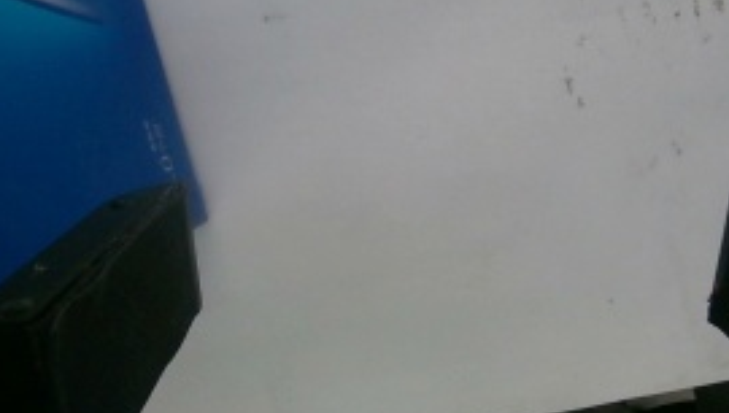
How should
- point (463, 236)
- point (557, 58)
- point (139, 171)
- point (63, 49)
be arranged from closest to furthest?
1. point (63, 49)
2. point (139, 171)
3. point (557, 58)
4. point (463, 236)

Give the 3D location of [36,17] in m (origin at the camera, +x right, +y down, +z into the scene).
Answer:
(-0.104, -0.061, 0.188)

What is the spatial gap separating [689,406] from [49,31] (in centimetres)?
56.6

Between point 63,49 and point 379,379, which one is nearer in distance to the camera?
point 63,49

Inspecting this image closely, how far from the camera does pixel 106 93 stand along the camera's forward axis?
222 millimetres

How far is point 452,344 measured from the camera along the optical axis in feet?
0.975

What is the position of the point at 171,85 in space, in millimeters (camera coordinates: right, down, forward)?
(-92, -58, 281)

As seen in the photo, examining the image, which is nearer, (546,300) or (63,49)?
(63,49)

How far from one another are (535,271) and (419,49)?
12.1 centimetres

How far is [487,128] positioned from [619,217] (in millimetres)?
78

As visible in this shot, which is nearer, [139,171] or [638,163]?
[139,171]

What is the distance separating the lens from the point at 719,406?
472mm

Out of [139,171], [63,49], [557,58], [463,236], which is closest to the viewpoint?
[63,49]

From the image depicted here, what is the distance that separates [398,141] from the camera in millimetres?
278

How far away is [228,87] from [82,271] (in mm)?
219

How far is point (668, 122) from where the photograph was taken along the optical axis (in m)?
0.266

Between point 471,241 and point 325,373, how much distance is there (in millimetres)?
101

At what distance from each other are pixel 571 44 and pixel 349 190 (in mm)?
124

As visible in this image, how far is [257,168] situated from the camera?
0.286 m

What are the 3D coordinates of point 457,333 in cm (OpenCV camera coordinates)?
(4.7, 6.3, 29.6)

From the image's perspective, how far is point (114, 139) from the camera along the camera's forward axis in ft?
0.727

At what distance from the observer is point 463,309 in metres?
0.293

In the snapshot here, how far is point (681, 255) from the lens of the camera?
0.279 meters
